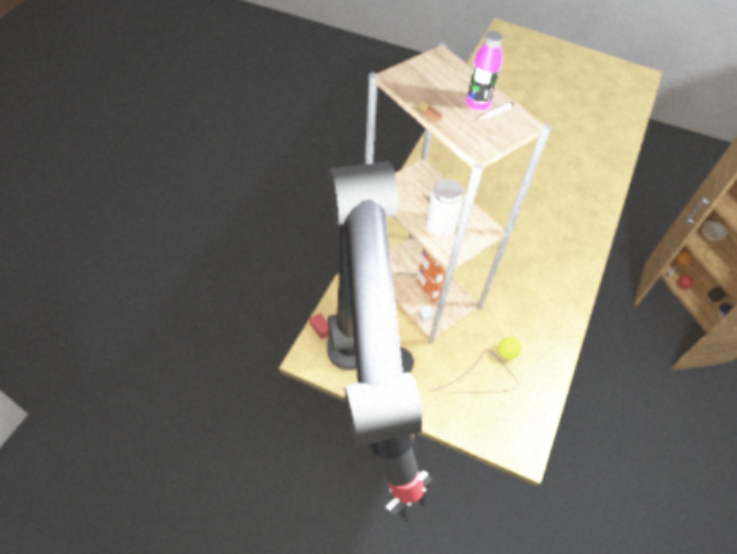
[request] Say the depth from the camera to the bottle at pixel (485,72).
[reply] 1.07 metres
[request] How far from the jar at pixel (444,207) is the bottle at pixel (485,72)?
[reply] 0.30 metres
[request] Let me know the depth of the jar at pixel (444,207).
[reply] 1.28 metres
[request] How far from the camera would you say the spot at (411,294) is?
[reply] 1.64 metres
